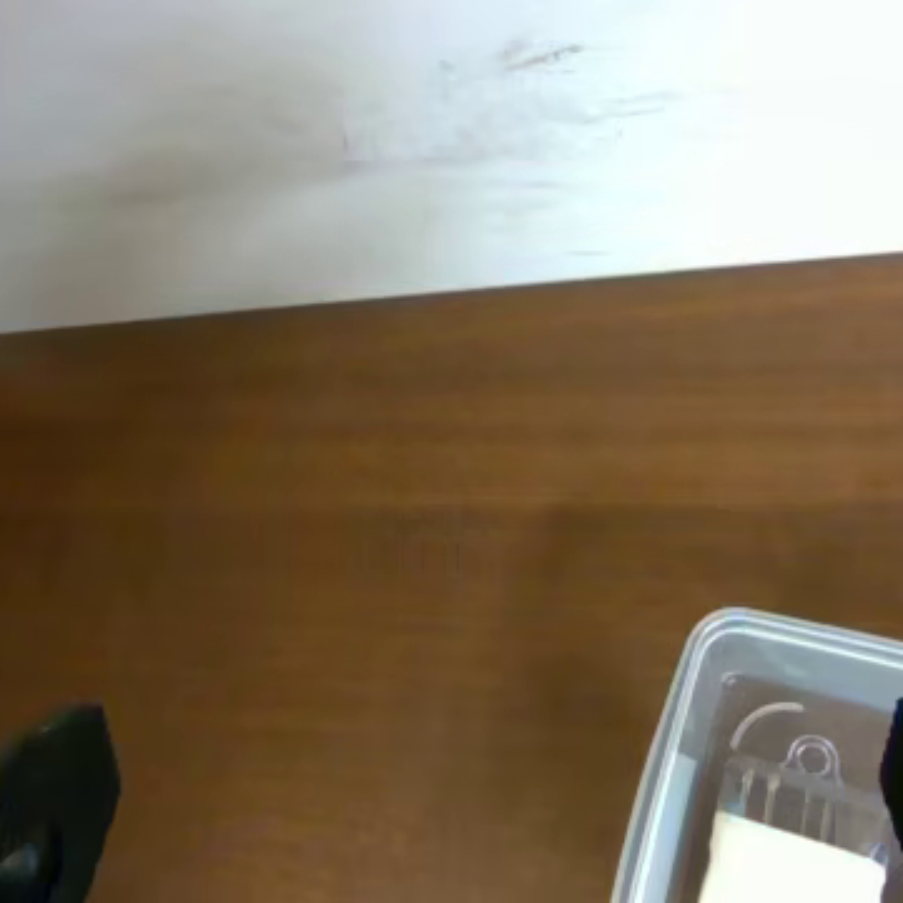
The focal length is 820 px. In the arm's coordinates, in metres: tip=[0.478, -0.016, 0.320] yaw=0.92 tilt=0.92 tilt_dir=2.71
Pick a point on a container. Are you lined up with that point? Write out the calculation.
Container: at (786, 681)
Where the gripper would land if it went straight down: (695, 811)
Gap right in the image ~ 0.049 m
Gap up in the image ~ 0.058 m
Image right, in the arm's axes = (cos(yaw), sin(yaw)) = (cos(0.92), sin(0.92)) = (0.606, 0.796)
Image up, in the arm's axes = (-sin(yaw), cos(yaw)) = (-0.796, 0.606)
Move = gap right * image right + gap up * image up = 0.049 * (0.606, 0.796) + 0.058 * (-0.796, 0.606) = (-0.016, 0.074) m
Target = tip + move = (0.478, -0.016) + (-0.016, 0.074) = (0.462, 0.058) m
Distance to move = sqrt((-0.016)**2 + 0.074**2) = 0.076 m
Lined up (within 0.02 m)? 0.076 >= 0.02, so no
